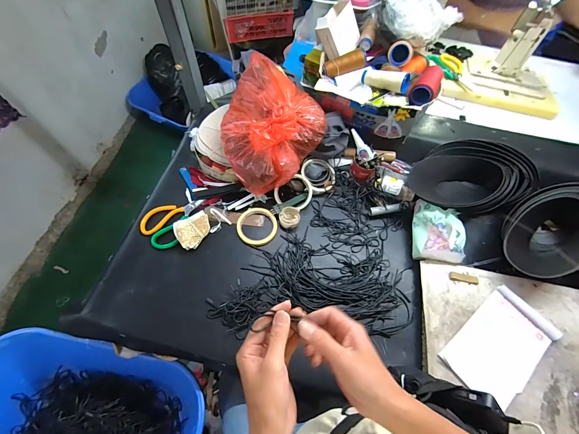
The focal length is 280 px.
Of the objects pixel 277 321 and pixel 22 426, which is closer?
pixel 277 321

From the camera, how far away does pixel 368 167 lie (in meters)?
0.690

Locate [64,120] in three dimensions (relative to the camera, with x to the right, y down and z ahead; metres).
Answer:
(-1.036, -0.441, 1.304)

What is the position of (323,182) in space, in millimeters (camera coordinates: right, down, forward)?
(91, -92, 755)

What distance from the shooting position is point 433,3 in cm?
65.1

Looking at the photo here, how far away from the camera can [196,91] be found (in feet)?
2.530

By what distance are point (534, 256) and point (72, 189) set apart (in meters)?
1.817

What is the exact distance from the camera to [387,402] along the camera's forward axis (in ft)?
0.878

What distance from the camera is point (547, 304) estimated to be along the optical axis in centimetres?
59.8

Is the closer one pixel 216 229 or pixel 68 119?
pixel 216 229

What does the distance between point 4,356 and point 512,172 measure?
1233mm

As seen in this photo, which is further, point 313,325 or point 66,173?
point 66,173

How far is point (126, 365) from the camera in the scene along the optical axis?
28.72 inches

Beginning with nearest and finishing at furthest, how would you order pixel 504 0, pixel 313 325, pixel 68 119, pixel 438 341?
pixel 313 325 → pixel 438 341 → pixel 504 0 → pixel 68 119

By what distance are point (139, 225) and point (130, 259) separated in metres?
0.082

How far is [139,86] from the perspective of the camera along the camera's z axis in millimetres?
1649

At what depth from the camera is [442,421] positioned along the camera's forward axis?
0.923ft

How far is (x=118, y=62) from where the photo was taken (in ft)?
4.945

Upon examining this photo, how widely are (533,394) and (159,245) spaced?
2.617 ft

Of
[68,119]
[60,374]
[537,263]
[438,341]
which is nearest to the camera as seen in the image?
[438,341]

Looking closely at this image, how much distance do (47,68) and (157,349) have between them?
4.304 ft

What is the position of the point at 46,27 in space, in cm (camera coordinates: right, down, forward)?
(-98.3, -76.9, 114.9)

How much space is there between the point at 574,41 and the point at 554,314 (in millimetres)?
1042
